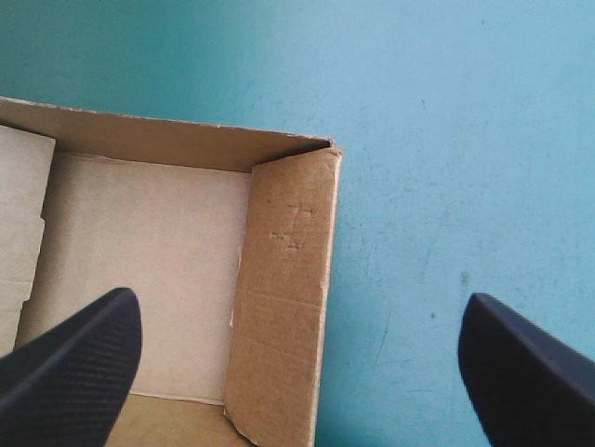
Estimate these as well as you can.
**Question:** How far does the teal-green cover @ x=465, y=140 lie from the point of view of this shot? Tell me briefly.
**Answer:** The range from the camera to the teal-green cover @ x=465, y=140 is 37.3 centimetres.

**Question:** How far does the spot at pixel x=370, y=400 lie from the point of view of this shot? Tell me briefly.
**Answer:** The range from the camera to the spot at pixel x=370, y=400 is 34.0 centimetres.

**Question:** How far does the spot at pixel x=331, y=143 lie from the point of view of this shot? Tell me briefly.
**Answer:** The range from the camera to the spot at pixel x=331, y=143 is 25.7 centimetres.

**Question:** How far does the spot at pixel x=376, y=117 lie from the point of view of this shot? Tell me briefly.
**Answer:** The range from the camera to the spot at pixel x=376, y=117 is 37.9 centimetres.

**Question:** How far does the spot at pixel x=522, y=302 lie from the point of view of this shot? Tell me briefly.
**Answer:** The range from the camera to the spot at pixel x=522, y=302 is 34.9 centimetres.

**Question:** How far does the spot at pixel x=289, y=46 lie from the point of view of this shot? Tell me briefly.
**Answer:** The range from the camera to the spot at pixel x=289, y=46 is 39.3 centimetres.

